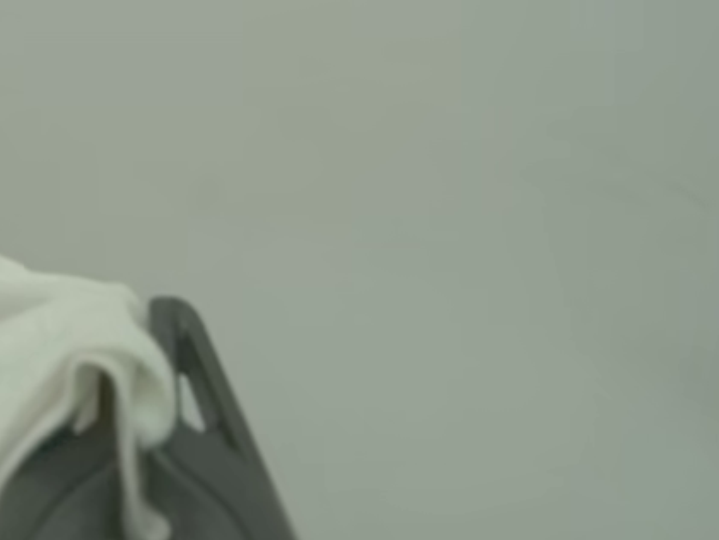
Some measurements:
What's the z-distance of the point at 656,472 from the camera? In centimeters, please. The camera is 58.1 cm from the point at 656,472.
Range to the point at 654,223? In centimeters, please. Estimated at 52.8 cm.
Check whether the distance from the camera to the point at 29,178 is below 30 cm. Nope.
